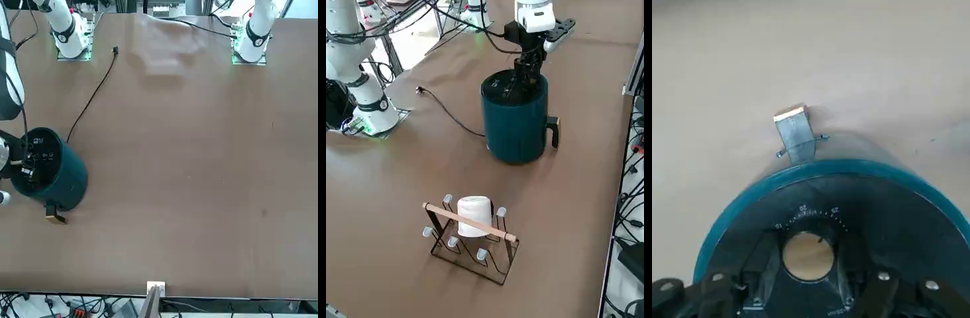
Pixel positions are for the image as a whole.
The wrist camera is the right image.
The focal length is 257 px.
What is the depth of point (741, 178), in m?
0.433
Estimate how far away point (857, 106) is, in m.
0.411
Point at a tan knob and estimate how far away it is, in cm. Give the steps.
Position in the image: (807, 254)
Edge pixels: (790, 238), (826, 274)
Apparent span = √((826 − 790)² + (274 − 238)²) = 51 px
Real span ≈ 3.0 cm
Distance = focal length × real span / apparent span = 257 × 3.0 / 51 = 15.1 cm
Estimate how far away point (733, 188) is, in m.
0.436
